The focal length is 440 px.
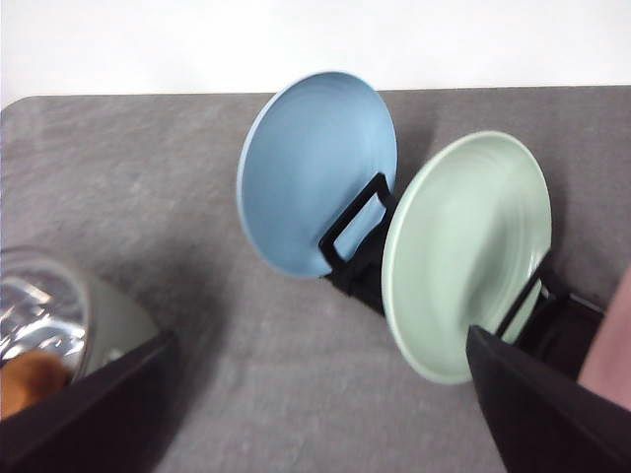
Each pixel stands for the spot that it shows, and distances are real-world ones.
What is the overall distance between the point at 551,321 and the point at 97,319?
0.397m

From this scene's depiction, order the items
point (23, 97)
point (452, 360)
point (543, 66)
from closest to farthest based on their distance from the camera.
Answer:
1. point (452, 360)
2. point (543, 66)
3. point (23, 97)

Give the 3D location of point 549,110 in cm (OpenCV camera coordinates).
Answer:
(27.9, -15.4, 55.6)

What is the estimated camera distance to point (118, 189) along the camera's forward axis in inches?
26.53

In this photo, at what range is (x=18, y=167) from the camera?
2.528ft

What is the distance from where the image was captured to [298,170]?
1.447ft

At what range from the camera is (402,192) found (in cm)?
54.2

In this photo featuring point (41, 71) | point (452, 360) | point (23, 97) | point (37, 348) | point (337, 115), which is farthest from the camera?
point (23, 97)

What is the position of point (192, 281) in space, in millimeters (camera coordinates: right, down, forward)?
(-161, 56, 547)

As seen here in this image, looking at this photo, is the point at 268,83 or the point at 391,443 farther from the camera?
the point at 268,83

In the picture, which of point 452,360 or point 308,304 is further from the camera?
point 308,304

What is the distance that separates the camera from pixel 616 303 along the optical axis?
242 mm

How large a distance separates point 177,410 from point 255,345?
0.328ft

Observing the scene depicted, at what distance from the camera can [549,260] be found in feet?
1.237

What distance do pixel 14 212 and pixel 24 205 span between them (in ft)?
0.058

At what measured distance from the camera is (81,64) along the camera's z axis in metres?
0.795

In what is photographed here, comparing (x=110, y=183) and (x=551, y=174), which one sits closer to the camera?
(x=551, y=174)

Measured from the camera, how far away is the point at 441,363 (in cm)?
36.4

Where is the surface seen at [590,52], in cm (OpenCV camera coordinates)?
(31.5, -21.6, 52.9)

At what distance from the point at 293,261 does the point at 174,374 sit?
32.9 centimetres

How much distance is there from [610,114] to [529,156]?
0.240 metres

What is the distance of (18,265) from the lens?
0.430 metres

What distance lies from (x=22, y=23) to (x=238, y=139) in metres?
0.443
